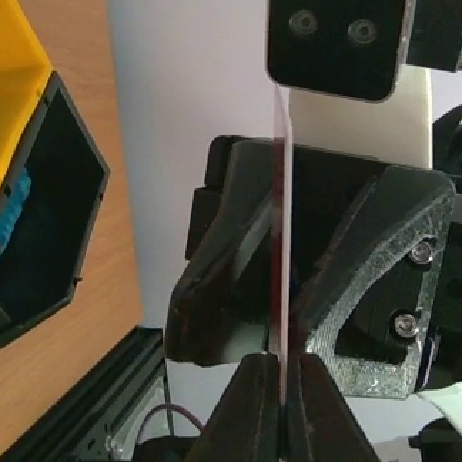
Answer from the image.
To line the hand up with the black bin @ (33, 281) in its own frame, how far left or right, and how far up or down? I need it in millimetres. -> It's 194 millimetres left and 186 millimetres down.
